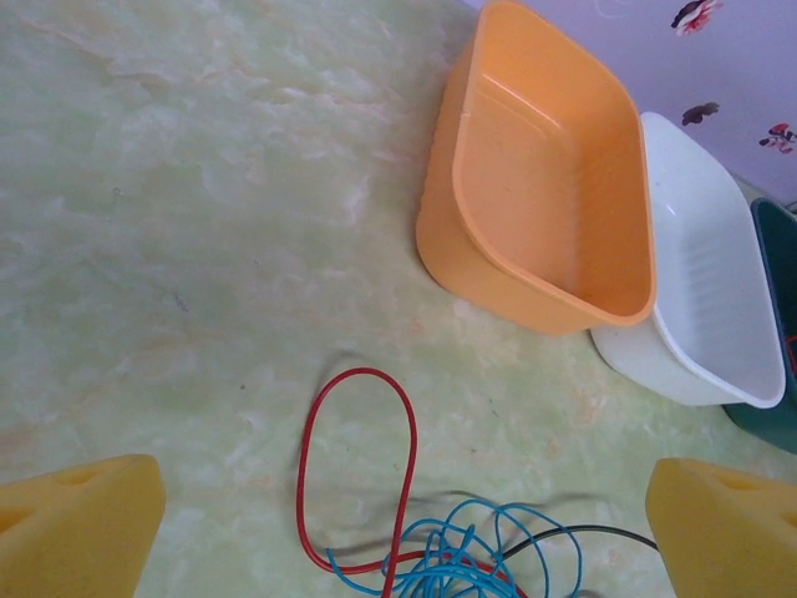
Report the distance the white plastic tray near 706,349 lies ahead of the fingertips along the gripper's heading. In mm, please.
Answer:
291 mm forward.
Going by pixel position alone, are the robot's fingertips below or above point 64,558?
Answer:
Above.
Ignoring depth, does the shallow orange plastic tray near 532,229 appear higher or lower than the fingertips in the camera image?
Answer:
Higher.
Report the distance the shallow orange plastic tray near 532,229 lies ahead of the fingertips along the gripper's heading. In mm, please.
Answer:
290 mm forward.
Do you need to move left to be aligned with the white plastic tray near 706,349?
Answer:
Nope.
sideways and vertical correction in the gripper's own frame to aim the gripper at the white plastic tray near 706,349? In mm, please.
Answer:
267 mm right / 177 mm down.
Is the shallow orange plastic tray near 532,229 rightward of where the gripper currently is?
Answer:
Yep.
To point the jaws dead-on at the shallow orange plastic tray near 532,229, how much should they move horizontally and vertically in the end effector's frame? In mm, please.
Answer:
97 mm right / 66 mm down.
